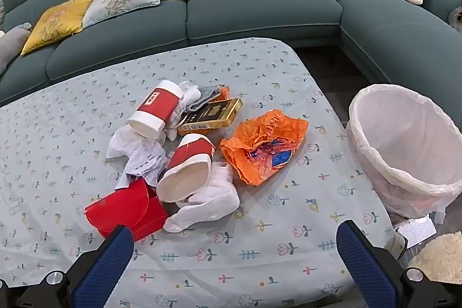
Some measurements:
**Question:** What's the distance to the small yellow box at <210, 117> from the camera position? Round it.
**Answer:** 35cm

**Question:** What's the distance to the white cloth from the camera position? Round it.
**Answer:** 27cm

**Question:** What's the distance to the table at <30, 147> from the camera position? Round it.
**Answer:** 43cm

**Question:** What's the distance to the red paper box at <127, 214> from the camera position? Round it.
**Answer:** 27cm

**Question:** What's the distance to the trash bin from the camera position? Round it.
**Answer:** 46cm

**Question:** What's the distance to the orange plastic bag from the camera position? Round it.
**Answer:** 36cm

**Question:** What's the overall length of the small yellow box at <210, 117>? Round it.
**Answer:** 10cm

